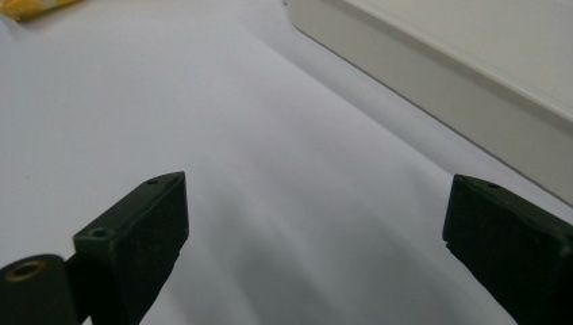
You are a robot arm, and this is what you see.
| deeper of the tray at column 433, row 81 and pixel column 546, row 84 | Pixel column 546, row 84. |
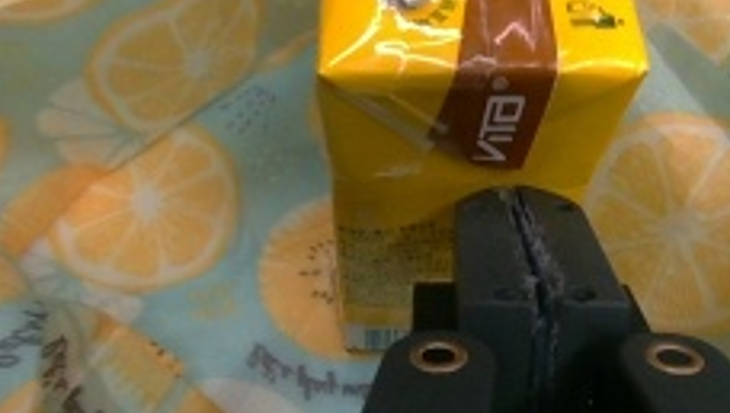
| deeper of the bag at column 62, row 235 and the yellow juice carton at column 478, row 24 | The bag. |
